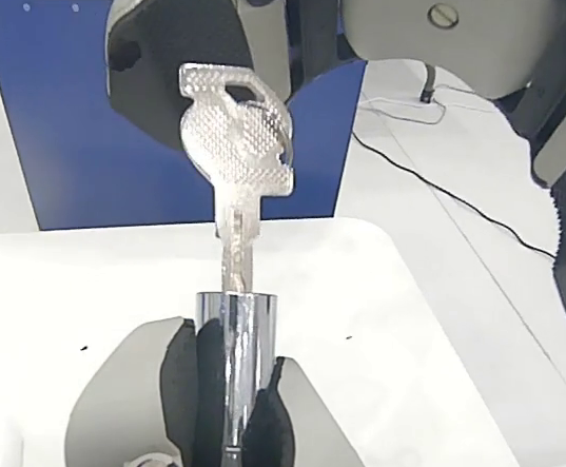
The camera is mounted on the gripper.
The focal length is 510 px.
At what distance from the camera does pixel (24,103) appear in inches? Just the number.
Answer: 23.6
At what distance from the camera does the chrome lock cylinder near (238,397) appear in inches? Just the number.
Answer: 4.1
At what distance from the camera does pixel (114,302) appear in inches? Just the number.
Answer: 19.9
